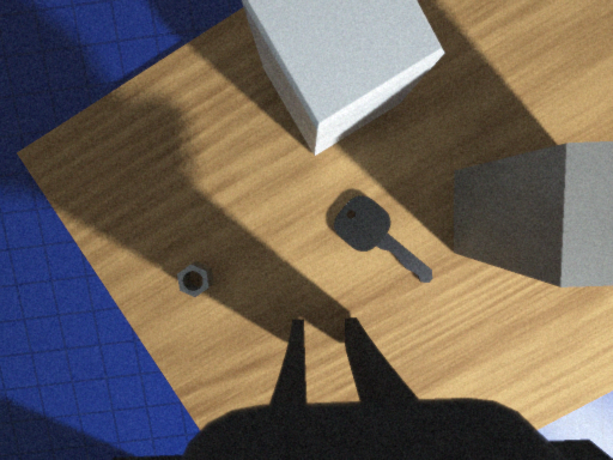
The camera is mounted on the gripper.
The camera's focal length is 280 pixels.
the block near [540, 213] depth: 0.077 meters
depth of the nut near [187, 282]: 0.124 meters
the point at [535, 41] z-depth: 0.117 meters
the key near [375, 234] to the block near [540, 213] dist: 0.057 meters
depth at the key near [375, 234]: 0.122 meters
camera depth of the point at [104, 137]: 0.122 meters
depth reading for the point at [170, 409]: 0.135 meters
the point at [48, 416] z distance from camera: 0.136 meters
